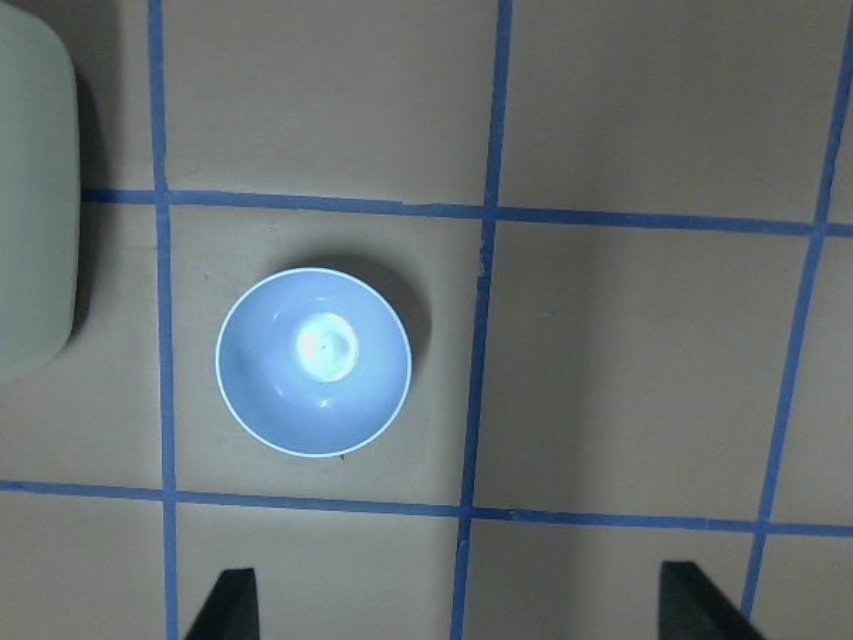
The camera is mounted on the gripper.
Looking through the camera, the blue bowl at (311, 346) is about 0.491 m away.
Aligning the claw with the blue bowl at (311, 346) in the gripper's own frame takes 0.083 m to the left and 0.017 m up.
